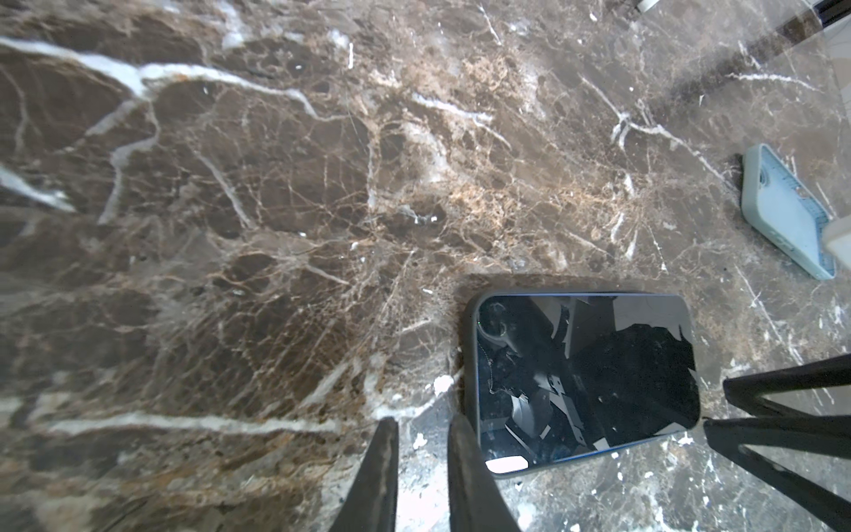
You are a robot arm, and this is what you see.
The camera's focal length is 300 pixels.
The separation between the fingertips and the dark case at (470, 350) measures 2 inches.
